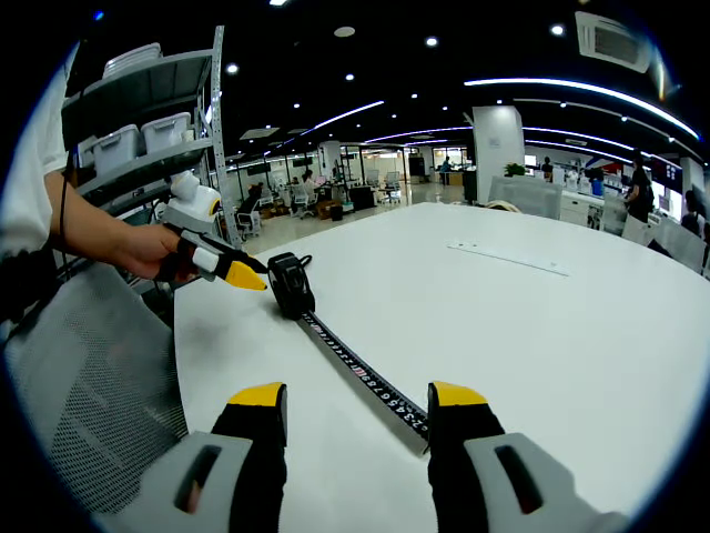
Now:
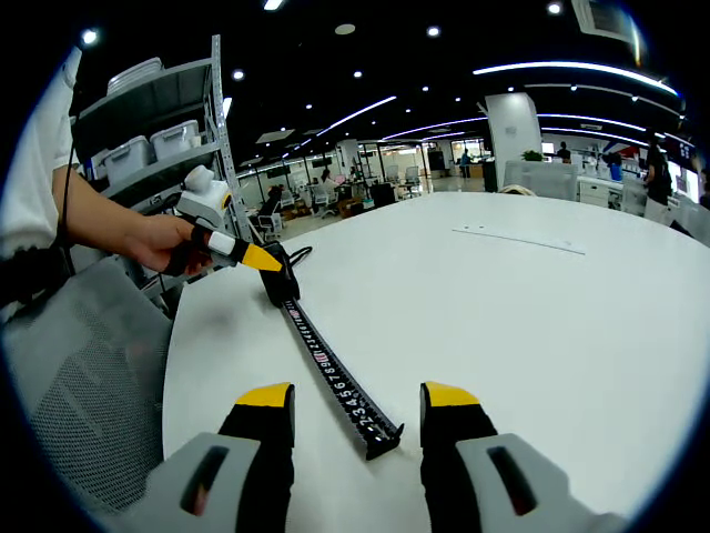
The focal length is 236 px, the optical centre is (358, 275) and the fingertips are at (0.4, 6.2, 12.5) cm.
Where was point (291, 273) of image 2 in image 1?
[307, 287]
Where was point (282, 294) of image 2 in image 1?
[299, 307]
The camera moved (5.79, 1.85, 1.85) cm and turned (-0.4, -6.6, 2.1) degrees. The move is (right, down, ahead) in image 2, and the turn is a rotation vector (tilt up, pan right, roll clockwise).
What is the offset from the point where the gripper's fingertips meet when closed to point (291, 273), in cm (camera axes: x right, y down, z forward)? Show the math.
Match in image 1: (307, 287)
Lens distortion: small
Without the rotation = (307, 287) rotated by (0.4, 6.6, -2.1) degrees = (335, 286)
Parallax in x = 335 - 291 = 44 px
Pixels from centre = 335 - 358 = -23 px
Depth = (focal length * move right - pixels from centre * move ahead) / parallax = (236 * 5.79 - (-23) * 1.85) / 44 = (1366.44 - (-42.55)) / 44 = 1408.99 / 44 = 32.0 cm
Right of the camera ≈ -9.4 cm
Down from the camera ≈ -0.2 cm
Offset = (right, down, depth) - fingertips = (-9.4, -0.2, 32.0) - (0.4, 6.2, 12.5) = (-9.8, -6.4, 19.5) cm
Between the fingers? no
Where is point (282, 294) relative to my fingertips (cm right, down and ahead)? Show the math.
Match in image 1: (299, 307)
Lens distortion: small
Without the rotation = (299, 307) rotated by (0.4, 6.6, -2.1) degrees = (328, 306)
Parallax in x = 328 - 282 = 46 px
Pixels from centre = 328 - 358 = -30 px
Depth = (focal length * move right - pixels from centre * move ahead) / parallax = (236 * 5.79 - (-30) * 1.85) / 46 = (1366.44 - (-55.5)) / 46 = 1421.94 / 46 = 30.9 cm
Right of the camera ≈ -10.3 cm
Down from the camera ≈ 2.7 cm
Offset = (right, down, depth) - fingertips = (-10.3, 2.7, 30.9) - (0.4, 6.2, 12.5) = (-10.7, -3.5, 18.4) cm
Between the fingers? no
